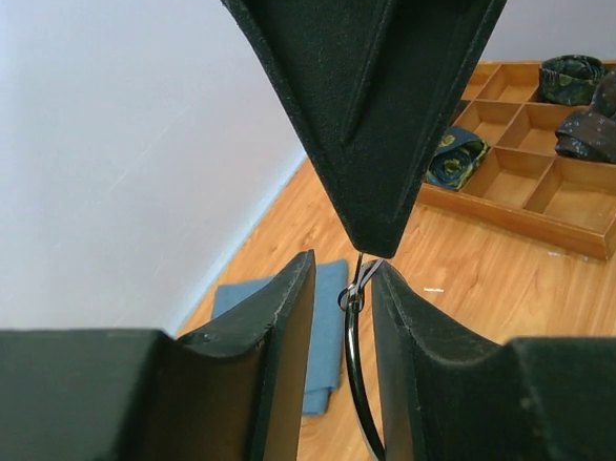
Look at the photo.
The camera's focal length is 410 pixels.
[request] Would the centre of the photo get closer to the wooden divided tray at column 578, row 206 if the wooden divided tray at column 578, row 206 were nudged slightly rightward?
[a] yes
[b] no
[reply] b
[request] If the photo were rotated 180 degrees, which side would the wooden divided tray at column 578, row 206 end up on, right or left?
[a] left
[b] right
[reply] a
